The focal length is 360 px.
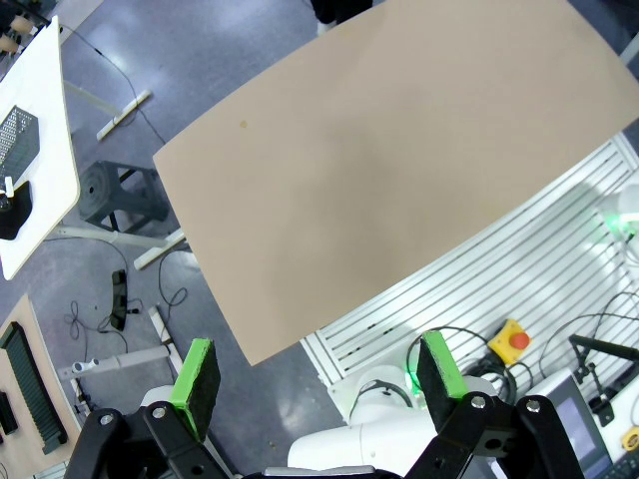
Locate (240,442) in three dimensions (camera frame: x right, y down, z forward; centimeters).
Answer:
(-41.9, 104.8, 170.8)

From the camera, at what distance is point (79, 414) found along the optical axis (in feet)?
6.038

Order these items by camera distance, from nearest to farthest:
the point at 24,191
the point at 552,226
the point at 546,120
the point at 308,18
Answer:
the point at 546,120 < the point at 552,226 < the point at 24,191 < the point at 308,18

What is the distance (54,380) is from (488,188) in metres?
1.380

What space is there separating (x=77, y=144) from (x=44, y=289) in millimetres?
1100

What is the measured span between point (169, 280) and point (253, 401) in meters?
0.789

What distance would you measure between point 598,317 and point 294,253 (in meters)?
0.773

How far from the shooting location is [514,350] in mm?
690

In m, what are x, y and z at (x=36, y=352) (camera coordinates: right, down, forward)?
(-0.989, 0.375, 0.954)

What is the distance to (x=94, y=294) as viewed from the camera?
1981 mm

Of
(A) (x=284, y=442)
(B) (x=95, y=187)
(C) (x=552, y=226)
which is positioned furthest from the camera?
(A) (x=284, y=442)

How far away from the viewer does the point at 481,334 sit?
0.780 meters

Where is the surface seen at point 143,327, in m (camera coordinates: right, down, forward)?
(-1.001, 0.468, 1.870)

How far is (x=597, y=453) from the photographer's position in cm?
60.0

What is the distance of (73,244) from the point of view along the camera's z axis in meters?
2.063

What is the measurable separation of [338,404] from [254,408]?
1.061 m

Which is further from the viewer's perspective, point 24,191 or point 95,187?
point 95,187

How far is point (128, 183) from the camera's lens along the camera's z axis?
6.458 ft

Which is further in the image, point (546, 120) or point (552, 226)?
point (552, 226)

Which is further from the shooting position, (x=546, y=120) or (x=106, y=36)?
(x=106, y=36)

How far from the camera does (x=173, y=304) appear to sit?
1.855m

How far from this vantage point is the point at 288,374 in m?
1.682

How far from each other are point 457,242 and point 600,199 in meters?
0.464
